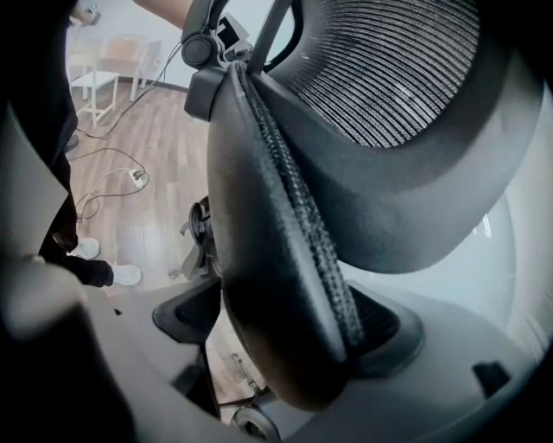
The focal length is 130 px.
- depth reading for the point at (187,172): 100.8 cm
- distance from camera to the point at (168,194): 83.0 cm
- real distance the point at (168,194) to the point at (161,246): 40.7 cm
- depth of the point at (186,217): 86.9 cm
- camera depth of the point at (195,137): 121.0 cm
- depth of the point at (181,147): 103.8 cm
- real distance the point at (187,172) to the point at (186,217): 44.9 cm
